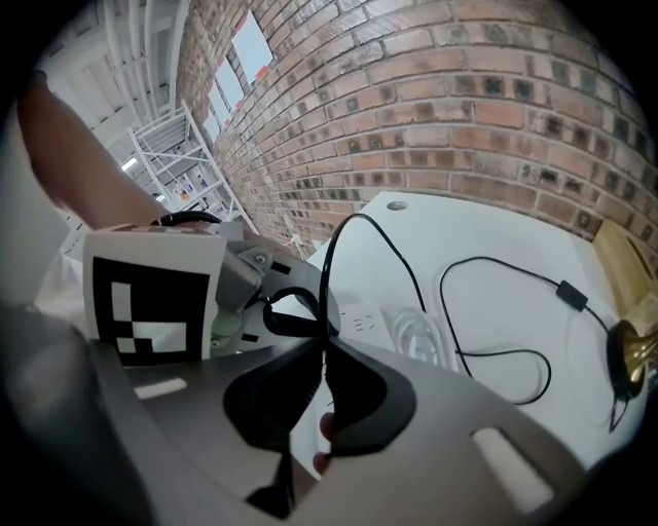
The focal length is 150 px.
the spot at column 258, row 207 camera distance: 131.6 centimetres
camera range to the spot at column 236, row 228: 11.0 centimetres
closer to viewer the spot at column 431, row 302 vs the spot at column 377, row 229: The spot at column 431, row 302
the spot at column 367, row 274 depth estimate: 26.2 centimetres
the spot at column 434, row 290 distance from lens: 20.1 centimetres
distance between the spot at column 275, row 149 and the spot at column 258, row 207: 74.9 centimetres
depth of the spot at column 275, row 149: 66.6 centimetres
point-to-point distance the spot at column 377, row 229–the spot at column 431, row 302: 19.3 centimetres
